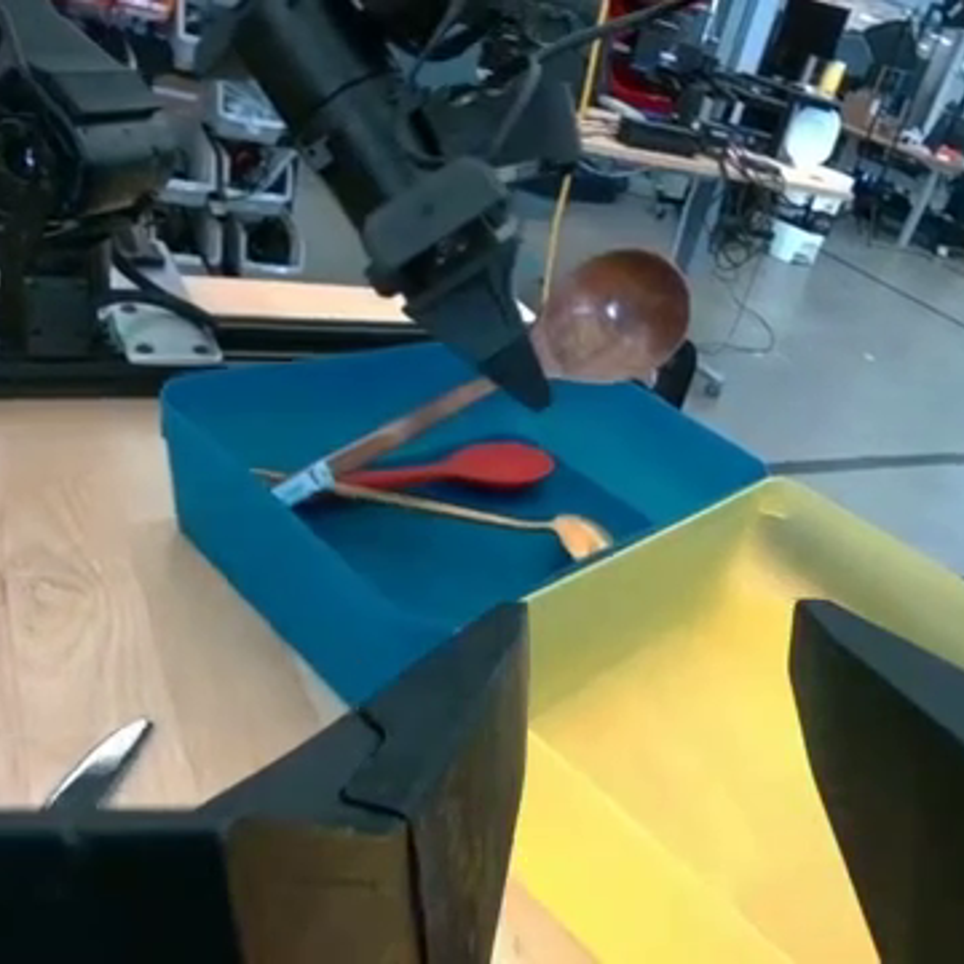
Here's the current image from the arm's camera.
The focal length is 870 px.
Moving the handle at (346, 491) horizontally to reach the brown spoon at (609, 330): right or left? right
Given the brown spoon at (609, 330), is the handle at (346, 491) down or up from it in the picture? down
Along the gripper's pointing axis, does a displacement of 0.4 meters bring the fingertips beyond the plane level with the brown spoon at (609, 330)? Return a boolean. true
